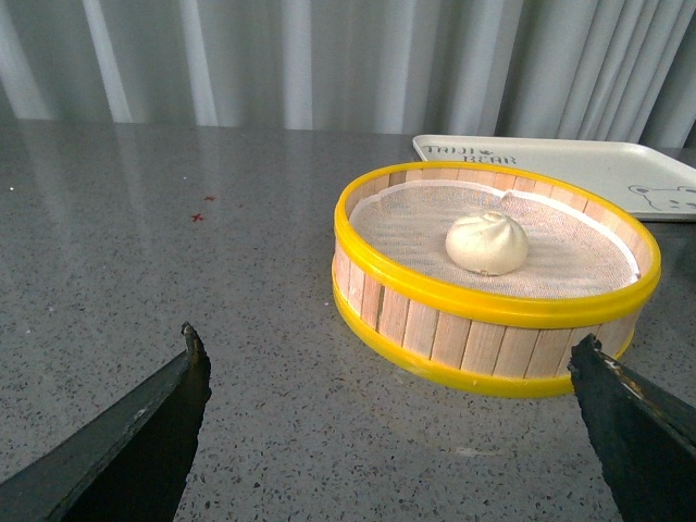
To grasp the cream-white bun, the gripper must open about 5.8 centimetres.
